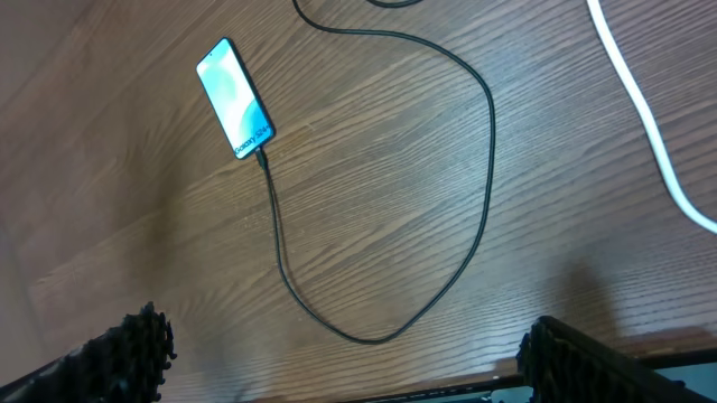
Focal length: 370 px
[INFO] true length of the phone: 15.6 cm.
